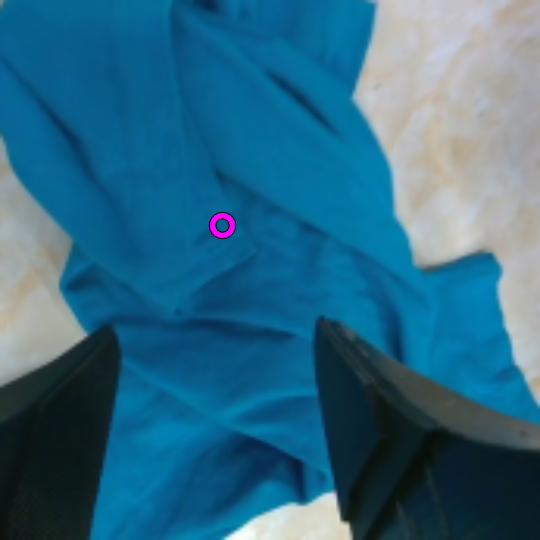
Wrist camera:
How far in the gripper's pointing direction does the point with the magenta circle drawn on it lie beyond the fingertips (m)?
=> roughly 0.082 metres
